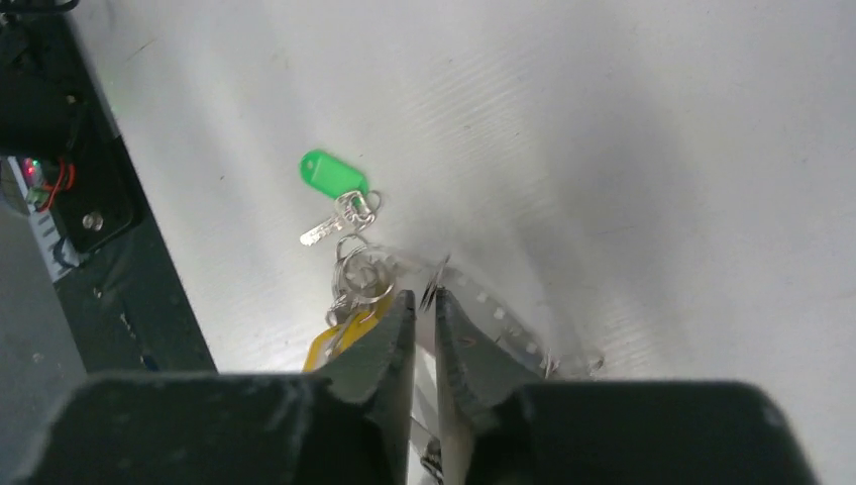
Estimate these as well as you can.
<question>From the wrist camera view, how far is the green key from the fingertips in meters?</question>
<answer>Approximately 0.14 m.</answer>
